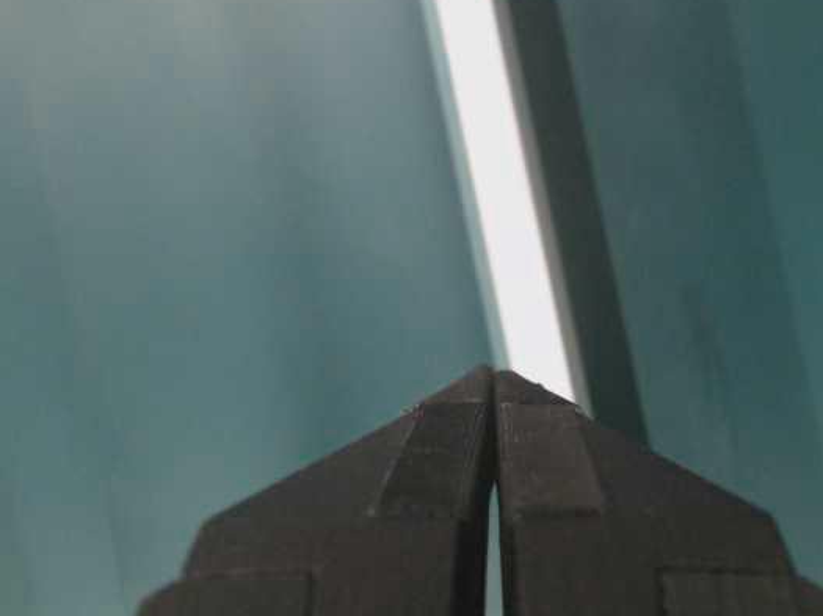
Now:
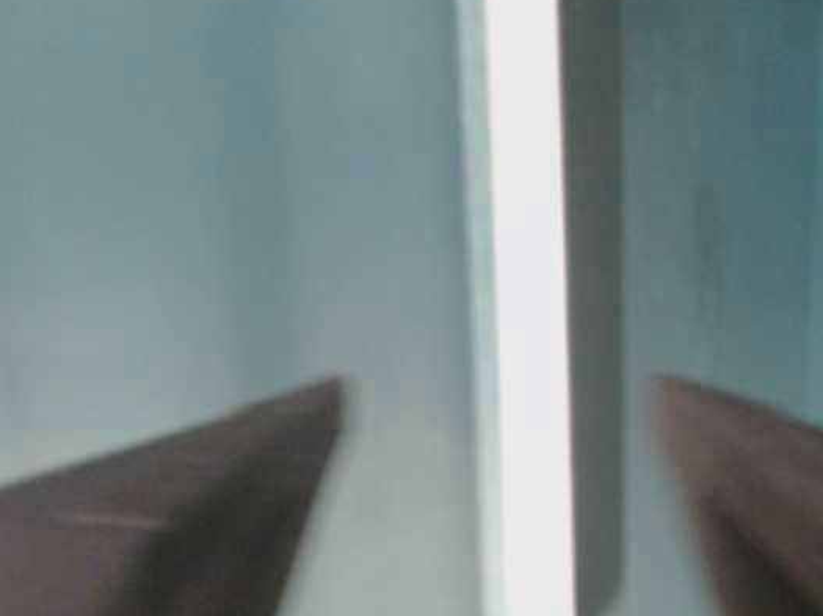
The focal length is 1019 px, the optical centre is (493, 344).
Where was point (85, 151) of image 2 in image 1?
[182, 343]
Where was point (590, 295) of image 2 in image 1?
[608, 395]
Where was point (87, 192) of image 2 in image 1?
[185, 376]
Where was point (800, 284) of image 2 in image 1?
[790, 355]
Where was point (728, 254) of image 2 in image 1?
[721, 340]
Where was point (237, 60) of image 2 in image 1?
[296, 251]
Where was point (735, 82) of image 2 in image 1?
[696, 197]
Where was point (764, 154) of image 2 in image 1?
[733, 251]
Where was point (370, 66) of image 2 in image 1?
[400, 237]
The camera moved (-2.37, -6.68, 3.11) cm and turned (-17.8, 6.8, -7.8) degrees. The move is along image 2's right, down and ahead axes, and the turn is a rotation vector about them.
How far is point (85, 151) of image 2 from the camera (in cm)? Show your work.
In image 1: (182, 343)
Lens distortion: small
Without the rotation = (182, 343) rotated by (17.8, -6.8, 7.8) degrees = (47, -49)
Parallax in y = -49 - 151 = -200 px
Pixels from centre = -49 - 344 = -393 px
Depth = (focal length · move down - pixels from centre · move ahead) / parallax = (1019 · (-6.68) - (-393) · 3.11) / (-200) = (-6806.92 - (-1222.23)) / (-200) = -5584.69 / (-200) = 27.9 cm
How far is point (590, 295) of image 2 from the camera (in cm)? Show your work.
In image 1: (608, 395)
Lens distortion: small
Without the rotation = (608, 395) rotated by (17.8, -6.8, 7.8) degrees = (502, 81)
Parallax in y = 81 - 295 = -214 px
Pixels from centre = 81 - 344 = -263 px
Depth = (focal length · move down - pixels from centre · move ahead) / parallax = (1019 · (-6.68) - (-263) · 3.11) / (-214) = (-6806.92 - (-817.93)) / (-214) = -5988.99 / (-214) = 28.0 cm
